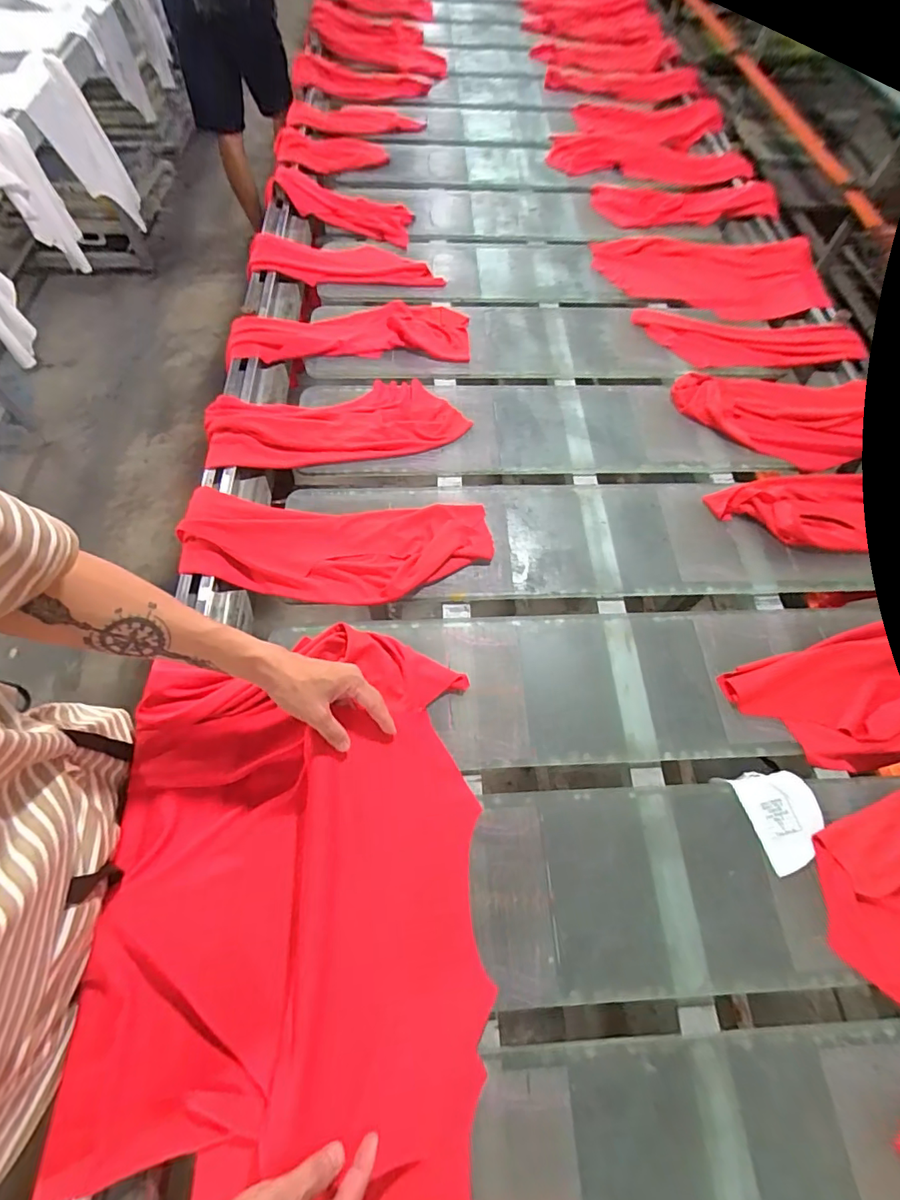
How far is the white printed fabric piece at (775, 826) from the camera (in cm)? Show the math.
Edges: (746, 772), (808, 865)
Physical size ≈ 13.0 cm
Size in the image = √((808 - 746)² + (865 - 772)²) = 112 px
Focal length ≈ 500 px
Depth = focal length × physical size / size in the image = 500 × 13.0 / 112 = 58.0 cm
